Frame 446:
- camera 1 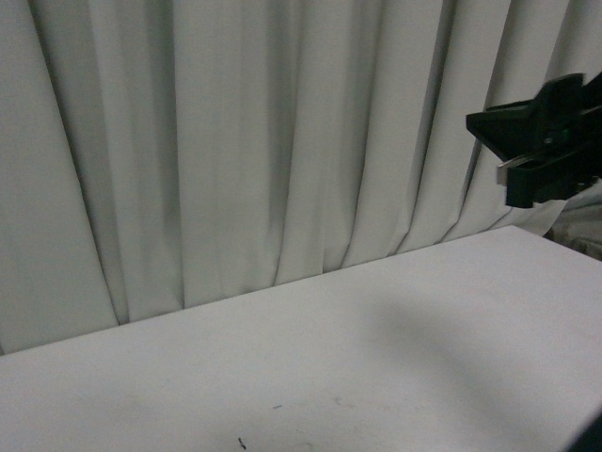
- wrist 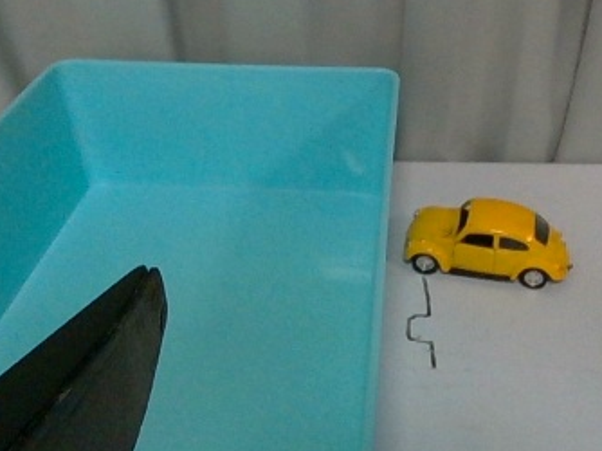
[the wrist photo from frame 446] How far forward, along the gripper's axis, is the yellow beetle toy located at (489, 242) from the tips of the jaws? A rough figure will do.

approximately 27 centimeters

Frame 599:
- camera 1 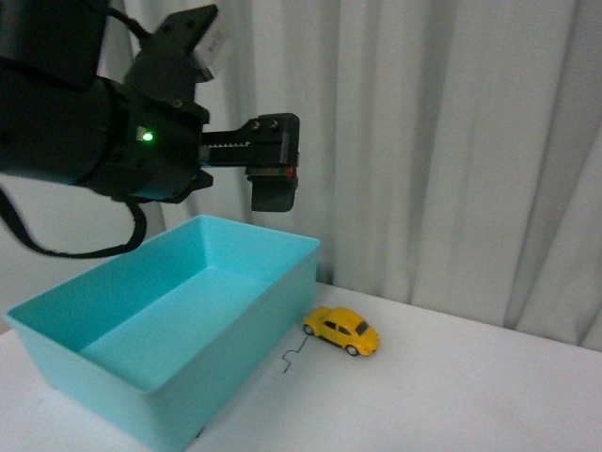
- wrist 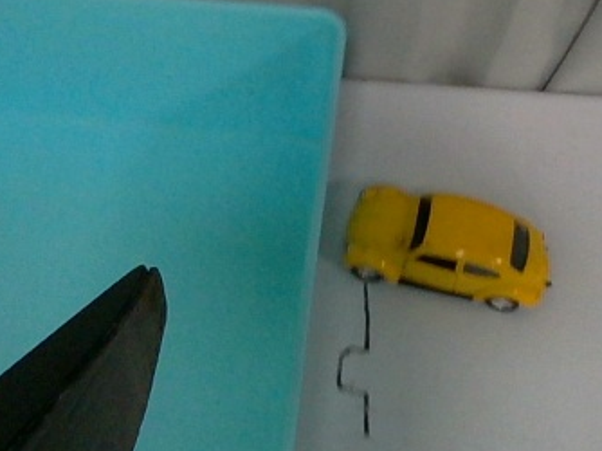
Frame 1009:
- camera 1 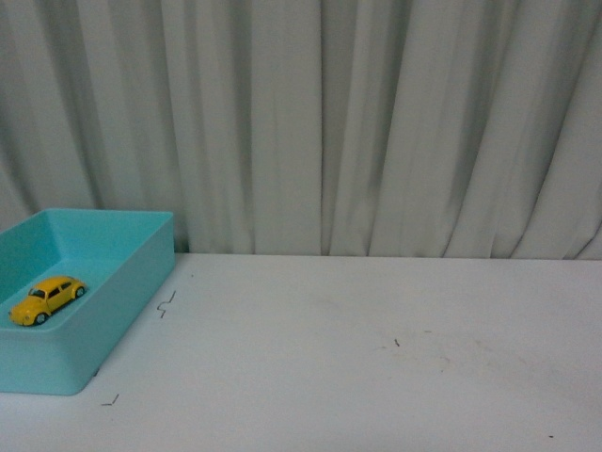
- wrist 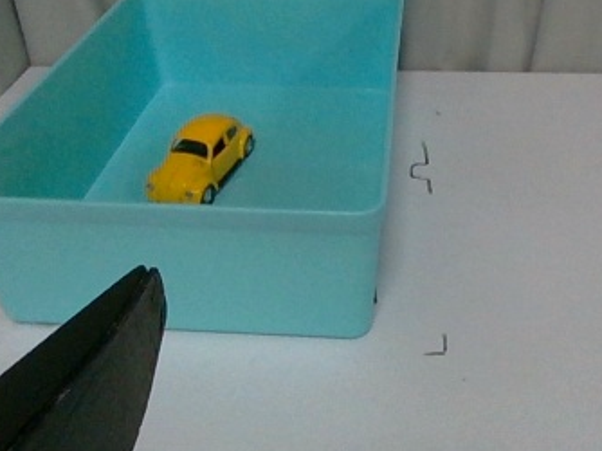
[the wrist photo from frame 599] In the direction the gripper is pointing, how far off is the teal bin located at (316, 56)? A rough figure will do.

approximately 25 centimeters

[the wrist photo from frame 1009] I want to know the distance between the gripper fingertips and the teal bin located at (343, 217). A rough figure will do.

approximately 26 centimeters

